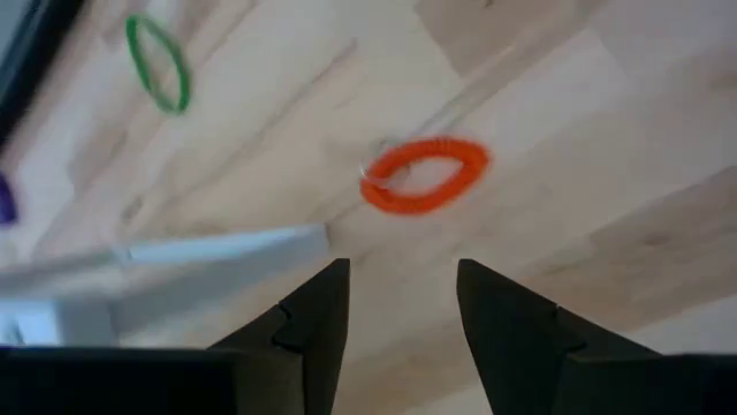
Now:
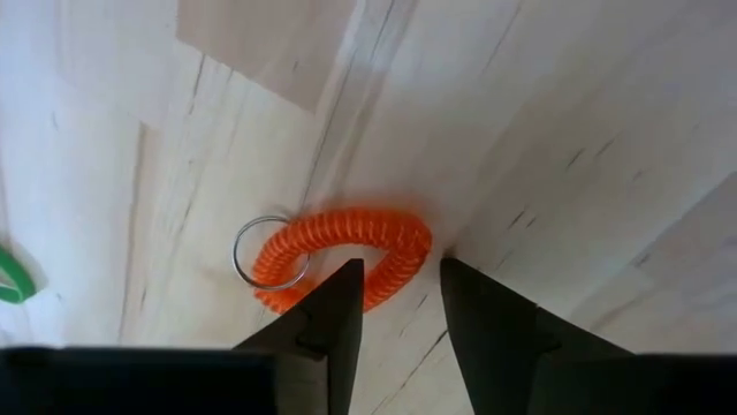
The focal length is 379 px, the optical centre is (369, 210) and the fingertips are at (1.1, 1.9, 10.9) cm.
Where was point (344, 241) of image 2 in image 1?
[437, 155]
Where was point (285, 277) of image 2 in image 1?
[384, 173]
